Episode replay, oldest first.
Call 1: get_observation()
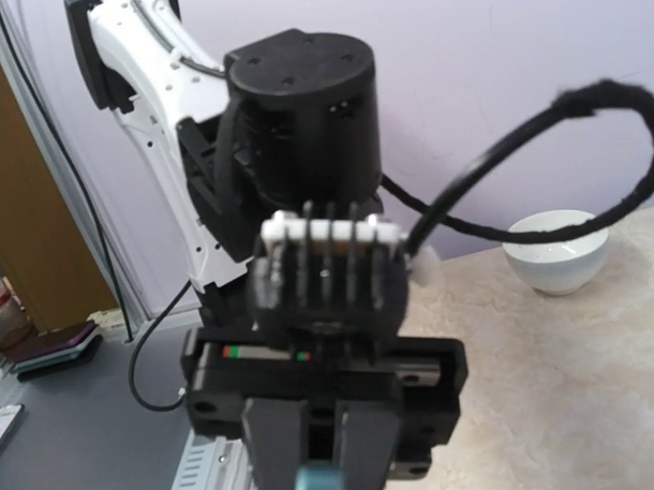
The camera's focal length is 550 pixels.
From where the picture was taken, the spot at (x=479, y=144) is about 72 cm away.
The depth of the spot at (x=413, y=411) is 18 cm.
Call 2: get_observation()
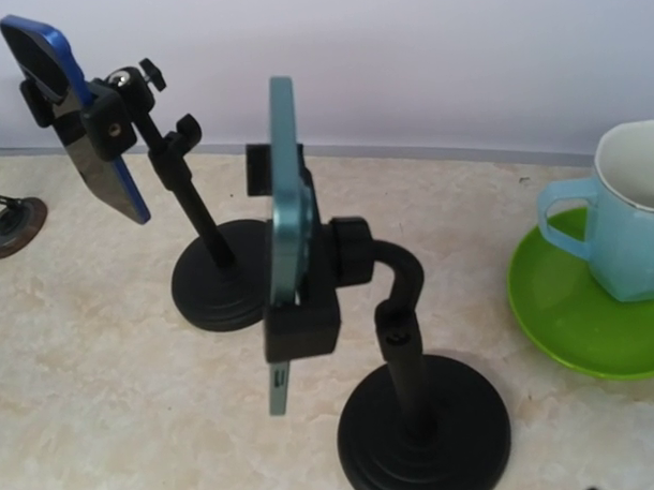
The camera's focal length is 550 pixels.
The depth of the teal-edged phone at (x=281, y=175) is 15 cm.
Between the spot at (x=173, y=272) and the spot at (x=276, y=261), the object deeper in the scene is the spot at (x=173, y=272).
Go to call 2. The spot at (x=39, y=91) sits 31 cm from the camera.
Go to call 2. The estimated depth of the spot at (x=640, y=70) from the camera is 41 cm.
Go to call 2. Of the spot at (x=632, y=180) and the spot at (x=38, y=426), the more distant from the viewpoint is the spot at (x=38, y=426).
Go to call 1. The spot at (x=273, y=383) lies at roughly 17 cm from the camera.
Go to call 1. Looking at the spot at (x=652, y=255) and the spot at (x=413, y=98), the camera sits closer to the spot at (x=652, y=255).
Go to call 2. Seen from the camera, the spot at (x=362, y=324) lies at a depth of 41 cm.
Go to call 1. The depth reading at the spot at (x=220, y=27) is 66 cm.
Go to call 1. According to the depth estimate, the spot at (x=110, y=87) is 44 cm from the camera.
